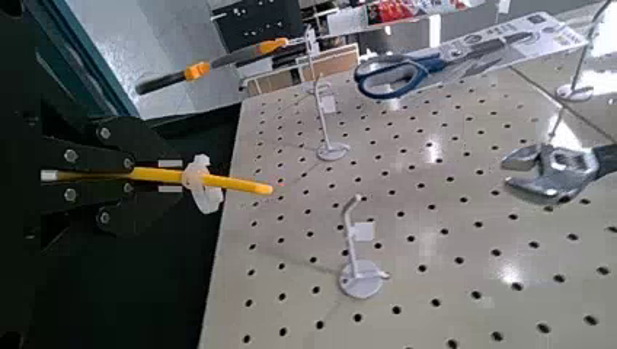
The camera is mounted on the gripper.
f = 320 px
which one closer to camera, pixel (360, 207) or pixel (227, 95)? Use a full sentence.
Out of pixel (360, 207) and pixel (227, 95), closest to the camera is pixel (360, 207).
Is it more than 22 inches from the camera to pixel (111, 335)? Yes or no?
no
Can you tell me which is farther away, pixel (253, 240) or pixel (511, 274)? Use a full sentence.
Of pixel (253, 240) and pixel (511, 274), the one sitting further away is pixel (253, 240).
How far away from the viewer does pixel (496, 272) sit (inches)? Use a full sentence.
The estimated depth of pixel (496, 272) from the camera is 9.1 inches.
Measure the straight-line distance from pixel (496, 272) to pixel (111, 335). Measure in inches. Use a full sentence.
Pixel (496, 272) and pixel (111, 335) sit about 13.3 inches from each other.
